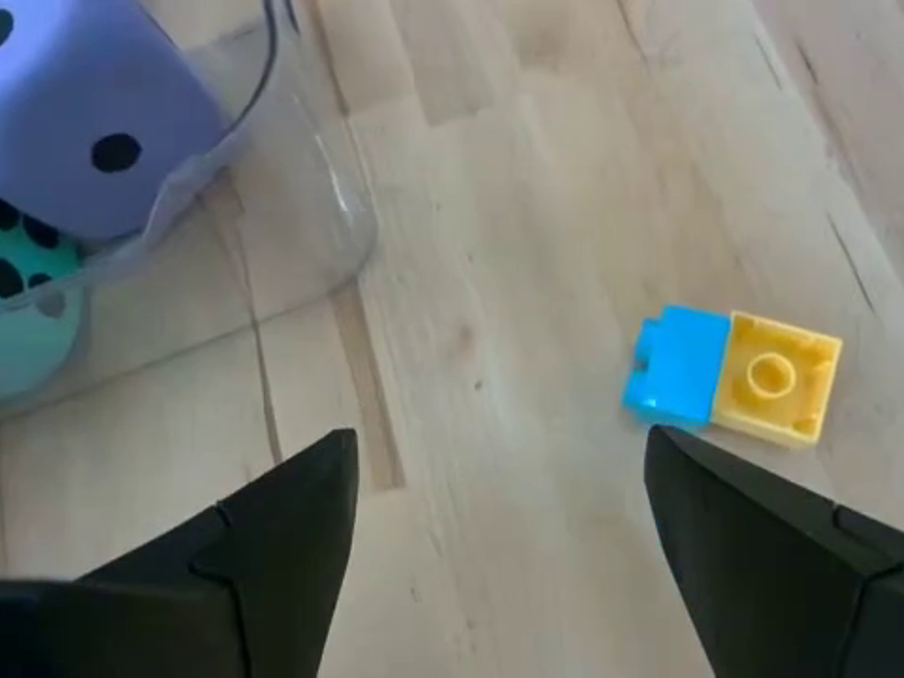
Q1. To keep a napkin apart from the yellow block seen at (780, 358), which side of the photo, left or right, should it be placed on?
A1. Left.

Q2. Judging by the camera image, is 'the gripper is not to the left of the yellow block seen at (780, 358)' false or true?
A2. False.

